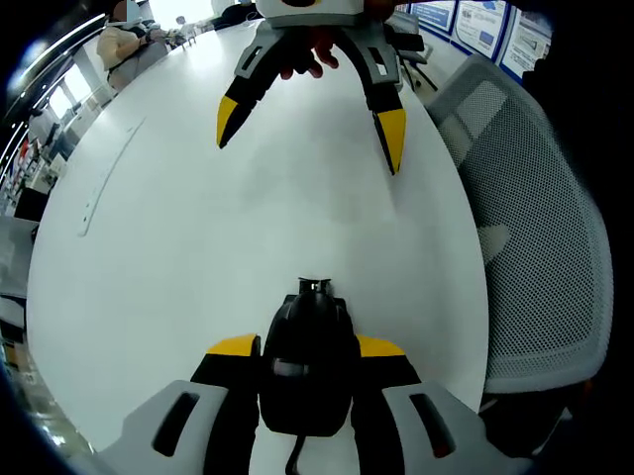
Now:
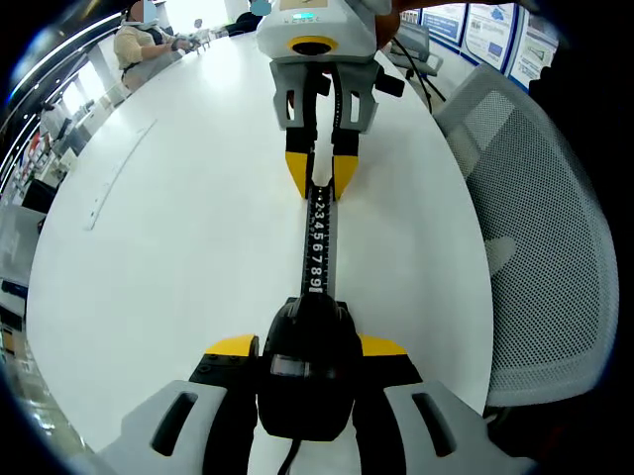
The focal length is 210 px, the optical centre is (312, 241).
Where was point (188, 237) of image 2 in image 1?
[181, 237]
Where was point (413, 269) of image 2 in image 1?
[408, 261]
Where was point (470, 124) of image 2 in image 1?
[462, 113]
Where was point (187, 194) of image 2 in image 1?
[178, 193]
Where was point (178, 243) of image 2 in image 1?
[171, 244]
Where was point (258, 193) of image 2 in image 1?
[249, 189]
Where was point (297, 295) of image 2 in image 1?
[296, 292]
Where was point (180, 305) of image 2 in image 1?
[177, 306]
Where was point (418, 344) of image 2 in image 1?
[415, 336]
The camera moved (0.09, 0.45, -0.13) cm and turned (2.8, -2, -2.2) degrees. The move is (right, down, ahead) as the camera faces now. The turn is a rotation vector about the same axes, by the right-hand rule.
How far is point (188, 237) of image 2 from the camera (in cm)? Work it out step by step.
In image 1: (181, 237)
Lens distortion: too large to triangulate
Depth ≈ 19.7 cm
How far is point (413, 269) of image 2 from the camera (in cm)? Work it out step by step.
In image 1: (408, 261)
Lens distortion: too large to triangulate
Depth ≈ 17.8 cm
